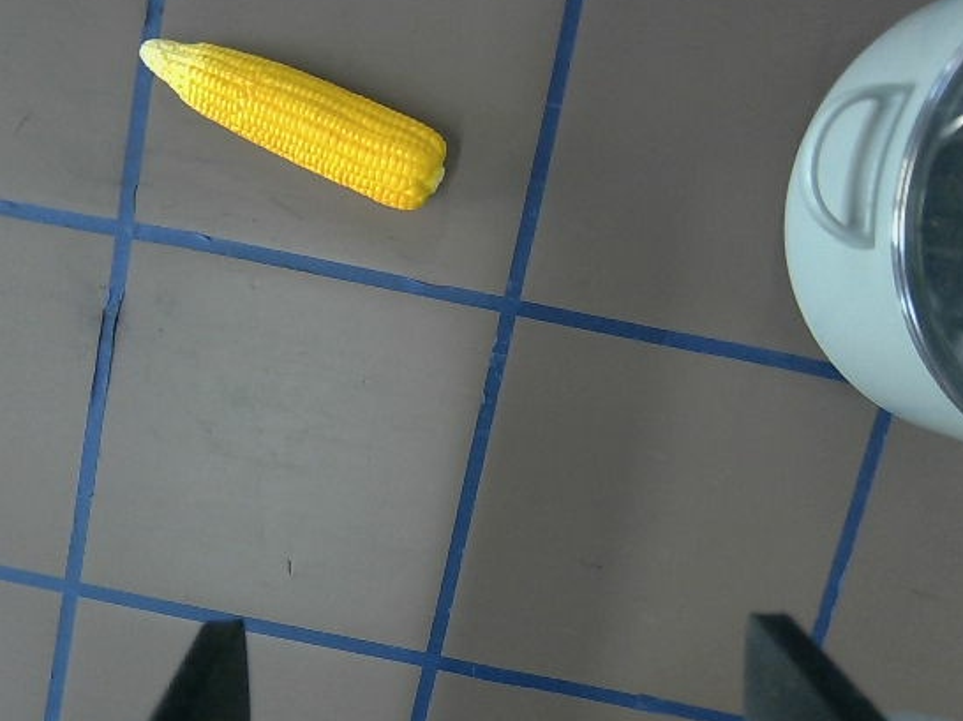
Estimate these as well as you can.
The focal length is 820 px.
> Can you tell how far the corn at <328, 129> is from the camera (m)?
Approximately 0.442m.
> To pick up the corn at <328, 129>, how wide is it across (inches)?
Approximately 1.8in.
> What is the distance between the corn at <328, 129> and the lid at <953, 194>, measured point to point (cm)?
Approximately 34.3cm.
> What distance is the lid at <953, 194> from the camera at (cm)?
Approximately 44.5cm.
